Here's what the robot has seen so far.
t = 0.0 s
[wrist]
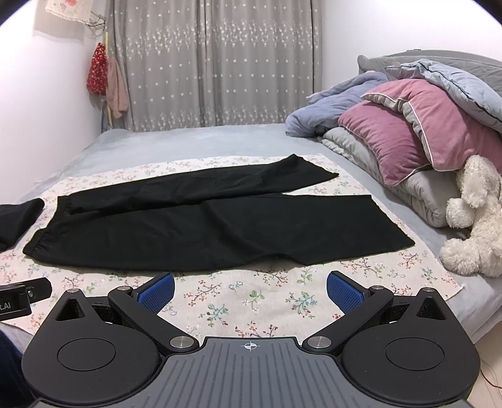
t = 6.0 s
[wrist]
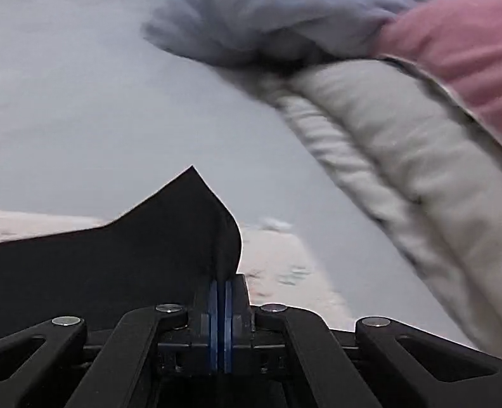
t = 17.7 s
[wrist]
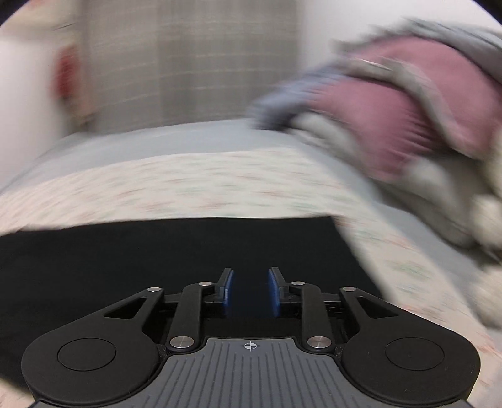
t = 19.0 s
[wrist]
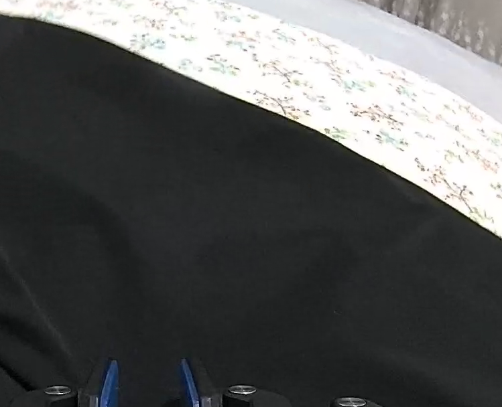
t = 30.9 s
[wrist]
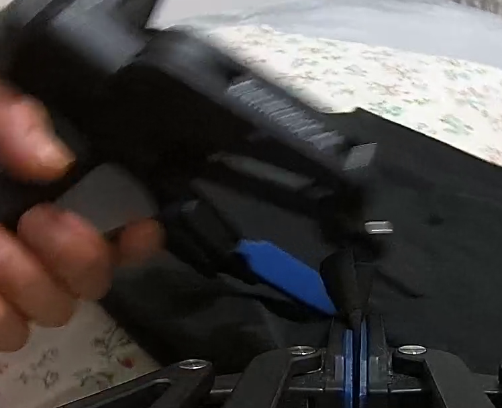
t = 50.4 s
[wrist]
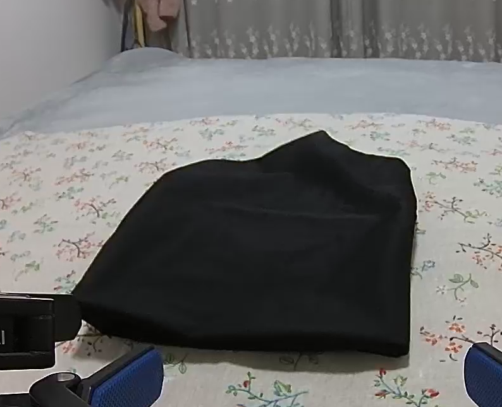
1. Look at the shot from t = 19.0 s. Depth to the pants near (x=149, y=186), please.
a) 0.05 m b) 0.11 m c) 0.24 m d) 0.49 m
c)
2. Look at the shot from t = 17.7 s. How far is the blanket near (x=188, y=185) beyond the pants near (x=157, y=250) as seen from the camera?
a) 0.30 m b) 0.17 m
b)
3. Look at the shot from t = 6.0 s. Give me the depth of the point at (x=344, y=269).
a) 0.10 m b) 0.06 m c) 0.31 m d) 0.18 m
c)
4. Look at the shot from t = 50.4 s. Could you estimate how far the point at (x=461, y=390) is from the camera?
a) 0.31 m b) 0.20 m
b)
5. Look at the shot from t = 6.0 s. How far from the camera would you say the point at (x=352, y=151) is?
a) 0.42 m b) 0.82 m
a)
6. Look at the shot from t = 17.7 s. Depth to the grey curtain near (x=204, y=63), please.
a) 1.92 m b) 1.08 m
a)
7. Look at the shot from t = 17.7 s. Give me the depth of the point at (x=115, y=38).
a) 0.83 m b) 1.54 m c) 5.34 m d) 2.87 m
b)
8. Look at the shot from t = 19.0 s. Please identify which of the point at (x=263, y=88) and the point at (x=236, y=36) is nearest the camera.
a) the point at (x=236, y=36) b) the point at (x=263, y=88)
b)
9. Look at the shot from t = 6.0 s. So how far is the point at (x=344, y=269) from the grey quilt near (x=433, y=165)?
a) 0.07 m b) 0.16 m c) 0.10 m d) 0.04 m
c)
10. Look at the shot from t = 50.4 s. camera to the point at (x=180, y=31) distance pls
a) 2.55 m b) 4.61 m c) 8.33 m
a)
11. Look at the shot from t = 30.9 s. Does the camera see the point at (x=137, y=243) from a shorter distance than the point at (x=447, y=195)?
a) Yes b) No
a)
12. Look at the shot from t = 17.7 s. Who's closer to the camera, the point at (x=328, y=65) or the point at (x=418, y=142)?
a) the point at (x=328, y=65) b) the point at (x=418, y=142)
b)
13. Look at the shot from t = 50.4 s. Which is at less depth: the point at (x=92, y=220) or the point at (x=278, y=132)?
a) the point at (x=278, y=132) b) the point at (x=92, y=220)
b)
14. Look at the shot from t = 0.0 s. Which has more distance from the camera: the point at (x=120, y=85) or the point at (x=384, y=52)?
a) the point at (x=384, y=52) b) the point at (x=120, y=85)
b)
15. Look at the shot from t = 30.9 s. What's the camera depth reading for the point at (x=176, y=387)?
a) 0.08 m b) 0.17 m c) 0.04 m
a)
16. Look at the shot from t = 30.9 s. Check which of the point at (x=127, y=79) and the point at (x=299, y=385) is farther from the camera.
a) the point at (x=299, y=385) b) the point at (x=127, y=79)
b)
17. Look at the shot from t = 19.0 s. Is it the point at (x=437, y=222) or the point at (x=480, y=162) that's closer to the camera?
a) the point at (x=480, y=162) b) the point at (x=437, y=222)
b)
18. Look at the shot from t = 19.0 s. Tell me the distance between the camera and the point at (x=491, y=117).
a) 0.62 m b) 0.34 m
a)
